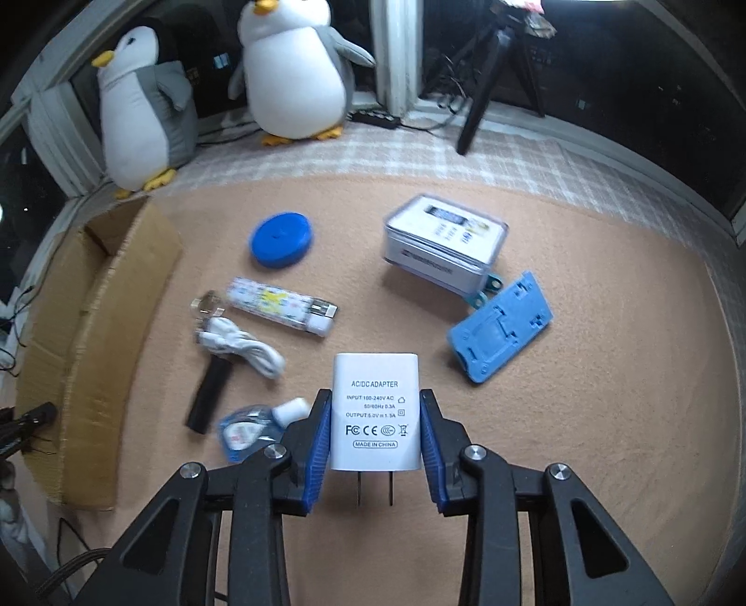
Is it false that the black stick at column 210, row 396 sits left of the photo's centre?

no

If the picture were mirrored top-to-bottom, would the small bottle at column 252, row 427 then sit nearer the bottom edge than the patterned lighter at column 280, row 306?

no

